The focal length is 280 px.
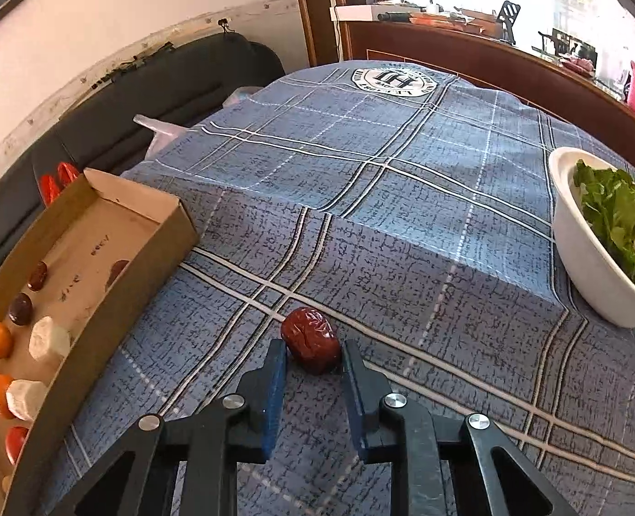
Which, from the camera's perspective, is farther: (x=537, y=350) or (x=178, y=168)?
(x=178, y=168)

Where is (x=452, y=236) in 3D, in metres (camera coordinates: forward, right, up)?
(0.162, 0.085, 0.014)

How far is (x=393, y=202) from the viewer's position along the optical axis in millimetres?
185

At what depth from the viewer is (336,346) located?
0.381ft

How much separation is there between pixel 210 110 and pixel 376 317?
105.5 cm

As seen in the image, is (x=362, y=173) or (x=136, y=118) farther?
(x=136, y=118)

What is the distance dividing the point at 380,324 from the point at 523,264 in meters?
0.10

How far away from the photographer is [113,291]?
125 millimetres

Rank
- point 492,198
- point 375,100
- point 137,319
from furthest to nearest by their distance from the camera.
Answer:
point 375,100 > point 492,198 > point 137,319

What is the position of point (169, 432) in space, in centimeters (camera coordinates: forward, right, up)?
(6.1, -4.3, -5.0)

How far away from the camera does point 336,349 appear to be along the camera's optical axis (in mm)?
115

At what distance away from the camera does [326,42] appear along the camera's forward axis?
100.1 centimetres

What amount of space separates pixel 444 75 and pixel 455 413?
1.505ft

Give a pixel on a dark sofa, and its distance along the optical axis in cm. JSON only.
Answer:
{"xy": [158, 94], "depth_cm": 77.9}

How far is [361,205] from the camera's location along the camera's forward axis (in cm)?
18.5

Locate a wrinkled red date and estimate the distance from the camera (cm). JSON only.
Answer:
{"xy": [312, 338], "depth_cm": 11.5}

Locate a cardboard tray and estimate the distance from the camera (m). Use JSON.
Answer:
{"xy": [130, 322], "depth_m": 0.144}

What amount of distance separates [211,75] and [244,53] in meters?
0.16

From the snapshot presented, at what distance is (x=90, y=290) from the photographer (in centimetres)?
16.4

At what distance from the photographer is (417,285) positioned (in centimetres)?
14.0
